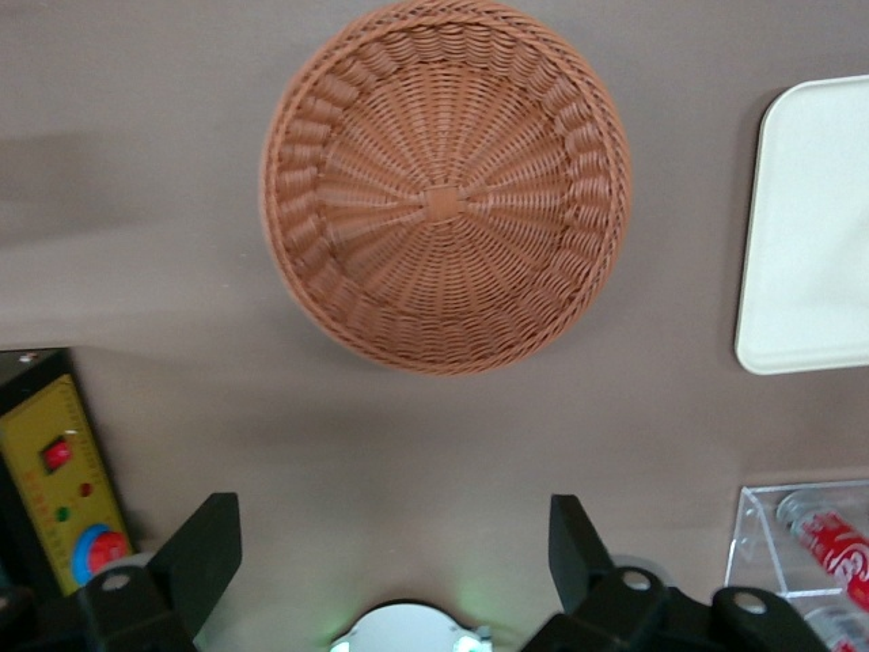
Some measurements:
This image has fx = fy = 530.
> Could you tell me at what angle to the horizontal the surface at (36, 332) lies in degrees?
0°.
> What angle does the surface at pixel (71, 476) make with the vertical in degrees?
0°.
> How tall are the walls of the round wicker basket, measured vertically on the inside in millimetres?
47 mm.
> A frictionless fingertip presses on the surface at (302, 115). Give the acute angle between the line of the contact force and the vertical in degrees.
60°.
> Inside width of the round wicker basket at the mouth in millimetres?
271 mm.
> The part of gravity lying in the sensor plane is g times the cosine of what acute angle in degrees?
69°.
